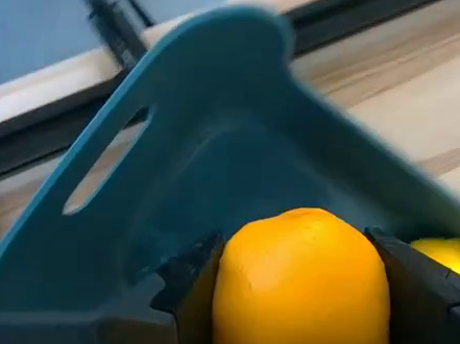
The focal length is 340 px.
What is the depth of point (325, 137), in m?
0.16
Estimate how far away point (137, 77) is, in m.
0.11
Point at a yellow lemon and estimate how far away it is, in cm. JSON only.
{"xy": [452, 252], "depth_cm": 15.5}
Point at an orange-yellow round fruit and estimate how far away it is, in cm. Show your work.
Pixel: (300, 303)
Endpoints: (215, 290), (388, 290)
Apparent size = 388 - 215 = 173 px
Actual size ~ 4.1 cm
Depth = focal length * actual size / apparent size = 340 * 4.1 / 173 = 8.1 cm
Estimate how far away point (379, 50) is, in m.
0.20
